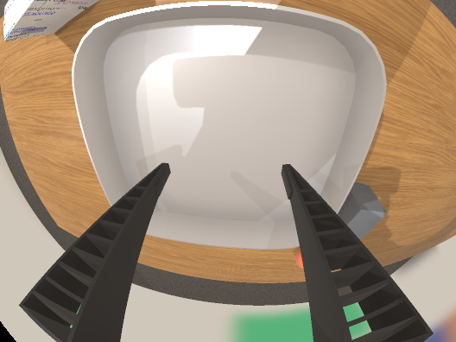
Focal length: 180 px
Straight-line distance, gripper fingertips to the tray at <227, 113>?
5 centimeters.
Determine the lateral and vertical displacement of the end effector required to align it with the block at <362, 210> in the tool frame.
12 centimeters to the right, 5 centimeters down.
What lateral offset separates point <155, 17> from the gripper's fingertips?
5 centimeters to the left.
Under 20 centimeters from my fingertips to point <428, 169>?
No.
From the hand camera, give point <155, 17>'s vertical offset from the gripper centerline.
10 centimeters up.
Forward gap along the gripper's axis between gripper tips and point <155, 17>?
3 centimeters.
